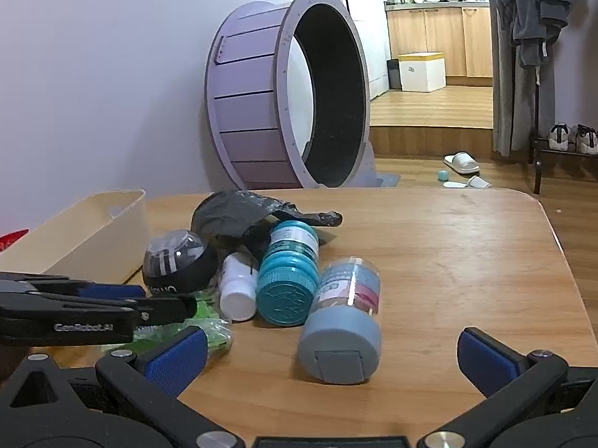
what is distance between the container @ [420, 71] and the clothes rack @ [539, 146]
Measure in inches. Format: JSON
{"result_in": 63.4}
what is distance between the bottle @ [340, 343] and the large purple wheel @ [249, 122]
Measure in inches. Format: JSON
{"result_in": 40.8}
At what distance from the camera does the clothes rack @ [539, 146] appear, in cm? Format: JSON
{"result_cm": 157.3}
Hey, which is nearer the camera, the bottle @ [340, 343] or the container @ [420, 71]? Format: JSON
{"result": "bottle"}
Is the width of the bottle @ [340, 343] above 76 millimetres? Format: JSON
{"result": false}
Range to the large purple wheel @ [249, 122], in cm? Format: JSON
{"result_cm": 113.3}
